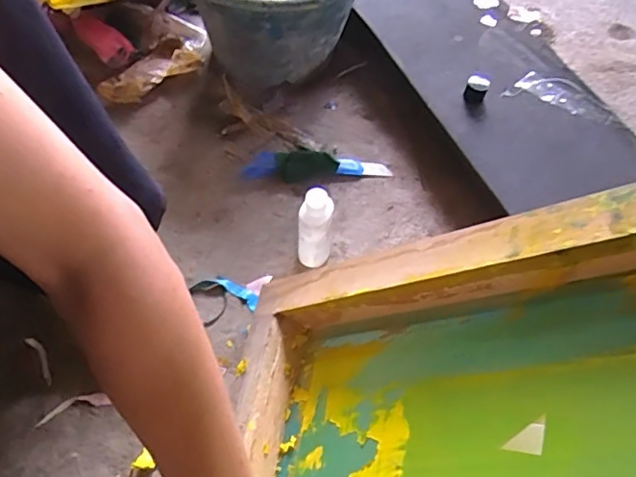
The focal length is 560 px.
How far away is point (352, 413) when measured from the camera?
0.42 m

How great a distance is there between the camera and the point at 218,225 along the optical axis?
60.0 cm

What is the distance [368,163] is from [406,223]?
0.290 feet

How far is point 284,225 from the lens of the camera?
1.967 ft

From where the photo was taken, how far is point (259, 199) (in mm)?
617

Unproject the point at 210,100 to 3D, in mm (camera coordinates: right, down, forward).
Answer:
(-135, -175, 699)

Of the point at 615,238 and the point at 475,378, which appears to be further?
the point at 475,378

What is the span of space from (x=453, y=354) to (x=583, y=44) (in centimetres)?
64.4

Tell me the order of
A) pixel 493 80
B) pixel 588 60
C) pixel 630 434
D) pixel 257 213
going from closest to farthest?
pixel 630 434
pixel 257 213
pixel 493 80
pixel 588 60

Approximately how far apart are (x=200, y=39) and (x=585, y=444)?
2.196 feet

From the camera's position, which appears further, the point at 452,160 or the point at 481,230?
the point at 452,160

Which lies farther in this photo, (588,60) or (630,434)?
(588,60)

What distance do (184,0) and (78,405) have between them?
565 mm

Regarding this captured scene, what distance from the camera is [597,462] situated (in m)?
0.30

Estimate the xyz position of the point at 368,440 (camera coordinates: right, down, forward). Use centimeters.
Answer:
(3.6, 14.4, 40.1)

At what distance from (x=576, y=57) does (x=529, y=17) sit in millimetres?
116

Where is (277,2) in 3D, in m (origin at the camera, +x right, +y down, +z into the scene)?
(-0.042, -0.245, 0.571)

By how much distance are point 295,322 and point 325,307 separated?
0.155 feet

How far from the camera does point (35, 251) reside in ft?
0.80

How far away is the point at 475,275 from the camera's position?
383mm

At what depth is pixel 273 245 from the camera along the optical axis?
1.921ft

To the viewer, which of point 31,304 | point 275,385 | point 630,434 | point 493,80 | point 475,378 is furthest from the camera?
point 493,80

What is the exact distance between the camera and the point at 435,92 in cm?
65.6
